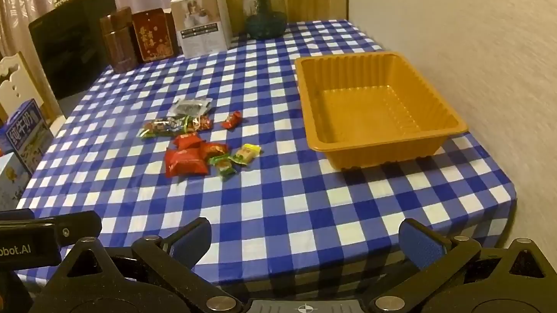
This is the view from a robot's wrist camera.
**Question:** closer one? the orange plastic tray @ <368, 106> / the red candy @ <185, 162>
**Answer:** The red candy.

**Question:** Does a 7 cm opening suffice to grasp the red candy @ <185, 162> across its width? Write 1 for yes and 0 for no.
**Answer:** 1

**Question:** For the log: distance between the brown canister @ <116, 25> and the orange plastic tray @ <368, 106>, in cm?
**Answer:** Approx. 74.6 cm.

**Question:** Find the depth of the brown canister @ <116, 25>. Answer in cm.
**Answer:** Approx. 65.9 cm.

